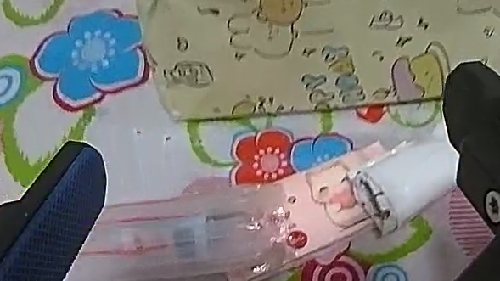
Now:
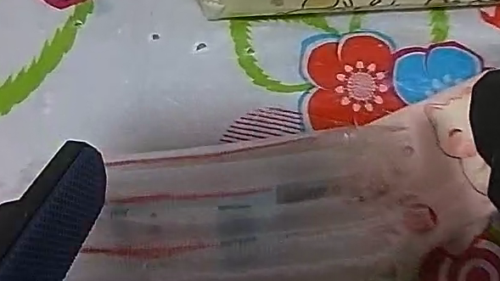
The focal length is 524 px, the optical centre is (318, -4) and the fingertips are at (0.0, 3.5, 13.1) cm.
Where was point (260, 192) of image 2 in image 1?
[197, 219]
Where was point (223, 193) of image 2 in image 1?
[174, 217]
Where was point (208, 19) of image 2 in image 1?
[173, 121]
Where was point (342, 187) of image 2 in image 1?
[248, 219]
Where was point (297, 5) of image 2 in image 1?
[229, 112]
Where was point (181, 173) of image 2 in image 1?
[151, 208]
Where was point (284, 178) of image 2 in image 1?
[212, 212]
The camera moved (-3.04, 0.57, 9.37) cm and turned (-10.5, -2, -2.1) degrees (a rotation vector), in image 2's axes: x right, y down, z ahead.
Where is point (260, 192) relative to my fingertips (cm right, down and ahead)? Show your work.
Same point in image 1: (197, 219)
Lens distortion: too large to triangulate
Depth by eye ≈ 13.3 cm
Right of the camera ≈ -1.6 cm
Down from the camera ≈ 5.2 cm
Offset = (right, down, depth) − fingertips = (-1.6, 5.2, 13.3) − (0.0, 3.5, 13.1) = (-1.6, 1.7, 0.2) cm
Between the fingers? maybe
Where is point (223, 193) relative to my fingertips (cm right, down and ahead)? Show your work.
Same point in image 1: (174, 217)
Lens distortion: too large to triangulate
Depth by eye ≈ 13.3 cm
Right of the camera ≈ -2.6 cm
Down from the camera ≈ 5.3 cm
Offset = (right, down, depth) − fingertips = (-2.6, 5.3, 13.3) − (0.0, 3.5, 13.1) = (-2.6, 1.8, 0.2) cm
Between the fingers? no
